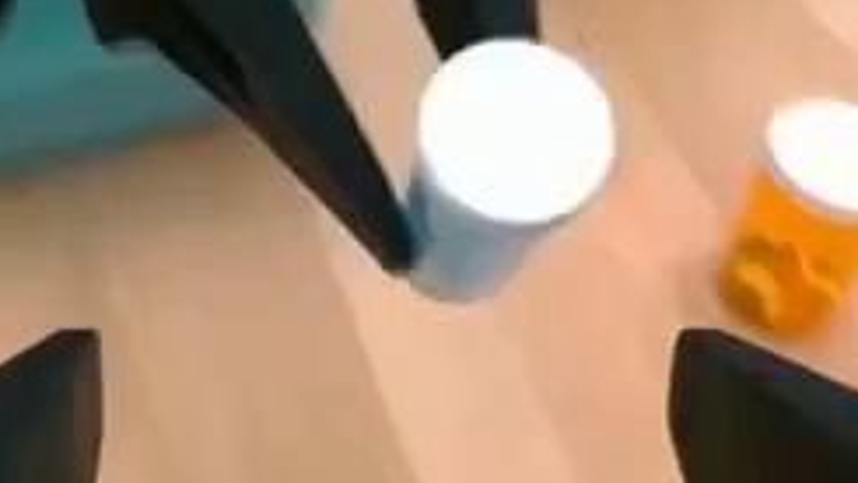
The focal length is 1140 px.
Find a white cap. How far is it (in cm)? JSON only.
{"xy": [509, 141], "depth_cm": 15.5}
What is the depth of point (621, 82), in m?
0.450
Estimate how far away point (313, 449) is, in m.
0.340
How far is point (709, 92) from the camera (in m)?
0.445
